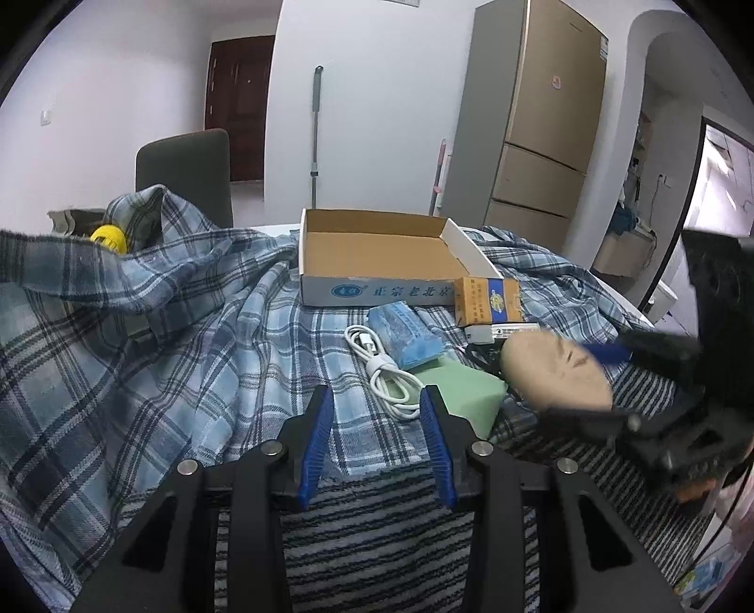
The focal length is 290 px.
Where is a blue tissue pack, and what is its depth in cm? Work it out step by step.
Pixel: (404, 335)
Endpoints: (385, 348), (420, 319)
Apparent span = √((420 - 385)² + (348 - 319)²) = 45 px
Physical span ≈ 4.1 cm
Depth = focal length × physical span / apparent span = 290 × 4.1 / 45 = 26.4 cm
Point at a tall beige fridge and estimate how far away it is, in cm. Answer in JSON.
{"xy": [543, 164], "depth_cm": 96.1}
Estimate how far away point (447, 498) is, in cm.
6.6
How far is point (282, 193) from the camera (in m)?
1.33
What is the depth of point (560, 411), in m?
0.11
